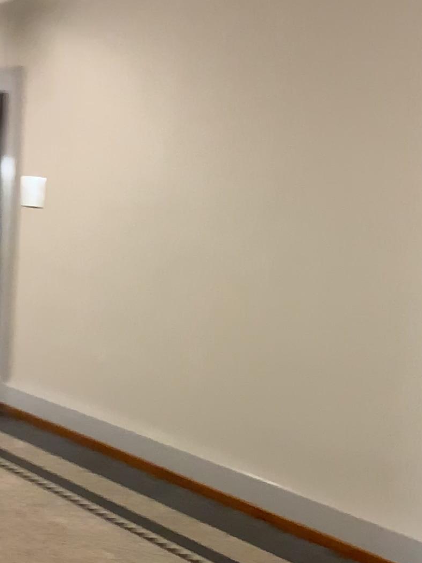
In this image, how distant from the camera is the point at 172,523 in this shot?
432cm

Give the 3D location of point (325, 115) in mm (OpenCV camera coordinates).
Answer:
(579, -835, 4316)

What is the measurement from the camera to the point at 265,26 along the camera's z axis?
4648 millimetres

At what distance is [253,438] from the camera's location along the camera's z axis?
15.4 feet

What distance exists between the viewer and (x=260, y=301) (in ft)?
15.2

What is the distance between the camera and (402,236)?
3.96 m

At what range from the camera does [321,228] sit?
14.2 ft

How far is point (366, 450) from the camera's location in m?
4.10

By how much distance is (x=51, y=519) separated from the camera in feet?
13.9

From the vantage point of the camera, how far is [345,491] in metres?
4.19
